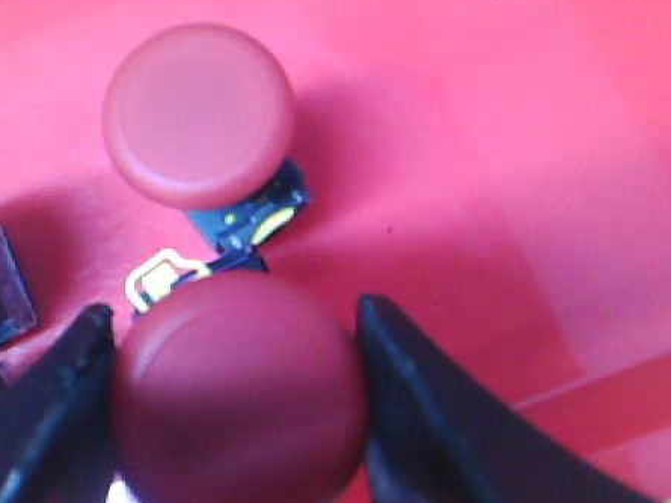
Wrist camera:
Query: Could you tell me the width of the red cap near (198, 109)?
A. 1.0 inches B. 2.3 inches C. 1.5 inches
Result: C. 1.5 inches
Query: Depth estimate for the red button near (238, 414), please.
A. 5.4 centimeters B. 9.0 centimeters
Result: B. 9.0 centimeters
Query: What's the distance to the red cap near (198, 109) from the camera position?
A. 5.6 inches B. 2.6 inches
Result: A. 5.6 inches
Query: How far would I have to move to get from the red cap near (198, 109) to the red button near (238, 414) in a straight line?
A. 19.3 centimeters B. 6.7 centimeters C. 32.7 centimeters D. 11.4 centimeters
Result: B. 6.7 centimeters
